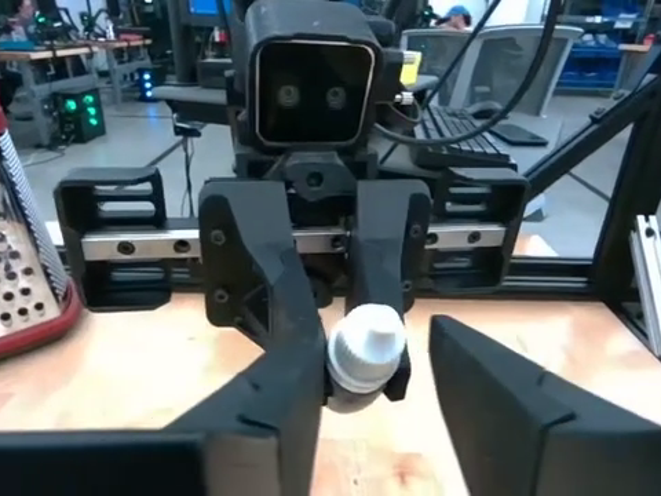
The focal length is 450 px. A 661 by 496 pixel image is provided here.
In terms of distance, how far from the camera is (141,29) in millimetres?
4685

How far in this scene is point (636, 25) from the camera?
472.0cm

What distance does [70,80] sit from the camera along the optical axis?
14.093 feet

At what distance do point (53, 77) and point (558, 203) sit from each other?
4517 mm

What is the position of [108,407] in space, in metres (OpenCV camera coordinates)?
(-0.173, 0.124, 0.344)

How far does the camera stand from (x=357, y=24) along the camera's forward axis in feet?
0.55

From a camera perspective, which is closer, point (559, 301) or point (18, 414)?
point (18, 414)

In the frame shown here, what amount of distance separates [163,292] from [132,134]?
15.861ft

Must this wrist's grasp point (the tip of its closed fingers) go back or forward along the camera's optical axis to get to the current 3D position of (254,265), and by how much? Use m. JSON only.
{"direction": "forward", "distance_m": 0.031}

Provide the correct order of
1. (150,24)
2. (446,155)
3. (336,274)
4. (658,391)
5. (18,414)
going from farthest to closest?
(150,24), (446,155), (658,391), (18,414), (336,274)

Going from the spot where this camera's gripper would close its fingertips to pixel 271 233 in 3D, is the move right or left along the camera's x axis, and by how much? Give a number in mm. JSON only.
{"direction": "left", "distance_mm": 30}

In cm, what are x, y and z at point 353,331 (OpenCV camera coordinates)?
(0.5, 1.8, 9.4)

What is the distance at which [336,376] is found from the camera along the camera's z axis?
9.9 centimetres

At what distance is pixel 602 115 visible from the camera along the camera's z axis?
1.351 feet

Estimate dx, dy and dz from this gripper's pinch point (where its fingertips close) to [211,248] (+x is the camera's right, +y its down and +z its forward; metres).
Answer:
(-0.053, -0.020, 0.048)

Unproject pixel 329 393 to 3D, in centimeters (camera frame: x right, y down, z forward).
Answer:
(0.0, 3.4, 10.5)

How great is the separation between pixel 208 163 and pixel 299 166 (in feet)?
11.13

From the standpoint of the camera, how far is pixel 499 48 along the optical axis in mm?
1336

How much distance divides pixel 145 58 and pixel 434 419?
5495 mm

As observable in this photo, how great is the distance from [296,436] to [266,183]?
0.10 metres

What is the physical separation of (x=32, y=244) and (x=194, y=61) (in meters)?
0.67

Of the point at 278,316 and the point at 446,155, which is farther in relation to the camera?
the point at 446,155

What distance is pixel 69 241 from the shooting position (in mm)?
165

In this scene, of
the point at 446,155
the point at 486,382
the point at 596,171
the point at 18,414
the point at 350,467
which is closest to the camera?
the point at 486,382

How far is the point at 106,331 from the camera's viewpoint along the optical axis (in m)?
0.43

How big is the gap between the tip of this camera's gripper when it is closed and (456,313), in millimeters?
384

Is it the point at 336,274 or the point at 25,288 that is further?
the point at 25,288
